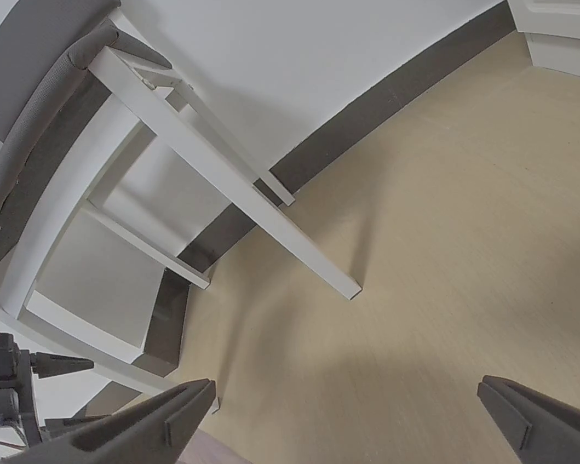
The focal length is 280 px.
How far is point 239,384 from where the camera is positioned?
464mm

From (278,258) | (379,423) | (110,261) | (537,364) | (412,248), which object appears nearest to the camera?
(537,364)

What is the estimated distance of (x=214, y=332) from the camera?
0.619 metres

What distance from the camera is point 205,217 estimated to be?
0.762 metres

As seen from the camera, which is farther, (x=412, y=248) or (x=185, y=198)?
(x=185, y=198)

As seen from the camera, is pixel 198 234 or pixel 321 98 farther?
pixel 198 234

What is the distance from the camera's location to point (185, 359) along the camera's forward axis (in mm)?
637

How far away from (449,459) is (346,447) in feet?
0.401

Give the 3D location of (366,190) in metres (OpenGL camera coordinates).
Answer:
(0.151, 0.084, -0.549)

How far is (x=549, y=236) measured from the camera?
246 mm

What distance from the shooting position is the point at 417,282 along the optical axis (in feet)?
1.139

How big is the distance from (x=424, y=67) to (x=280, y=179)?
47.1cm

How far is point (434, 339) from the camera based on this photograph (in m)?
0.285

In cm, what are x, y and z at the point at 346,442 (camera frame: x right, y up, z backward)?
(5.8, -24.7, -27.9)

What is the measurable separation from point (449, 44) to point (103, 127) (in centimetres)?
76.7

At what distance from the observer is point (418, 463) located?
0.213 metres

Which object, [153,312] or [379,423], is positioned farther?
[153,312]

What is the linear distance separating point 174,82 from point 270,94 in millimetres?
213

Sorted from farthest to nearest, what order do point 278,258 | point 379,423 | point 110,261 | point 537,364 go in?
point 110,261 > point 278,258 > point 379,423 > point 537,364

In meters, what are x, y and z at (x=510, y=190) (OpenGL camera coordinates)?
(0.304, 0.062, -0.320)

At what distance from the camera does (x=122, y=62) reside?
0.703 feet

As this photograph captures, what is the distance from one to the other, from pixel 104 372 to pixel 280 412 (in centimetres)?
26.4

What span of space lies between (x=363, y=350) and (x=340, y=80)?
58.2 cm
